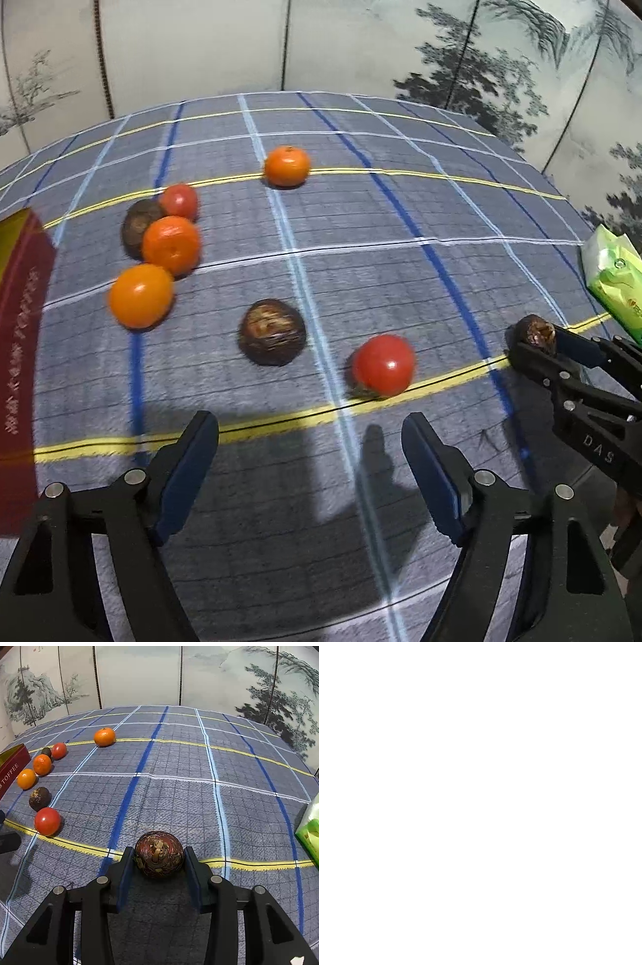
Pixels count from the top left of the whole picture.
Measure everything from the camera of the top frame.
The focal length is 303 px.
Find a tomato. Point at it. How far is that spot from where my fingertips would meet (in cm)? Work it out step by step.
Where the fingertips would meet: pixel (307, 412), depth ≈ 13.1 cm
Tomato: pixel (383, 364), depth ≈ 13.5 cm
Ahead = object depth − fingertip depth = 13.5 − 13.1 = 0.4 cm
Right of the fingertips ≈ 3.4 cm
Down from the fingertips ≈ -2.0 cm
Distance = √(ahead² + right² + down²) = √(0.4² + 3.4² + (-2.0)²) = 4.0 cm
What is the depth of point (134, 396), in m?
0.139
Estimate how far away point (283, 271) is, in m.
0.191
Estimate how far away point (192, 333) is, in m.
0.162
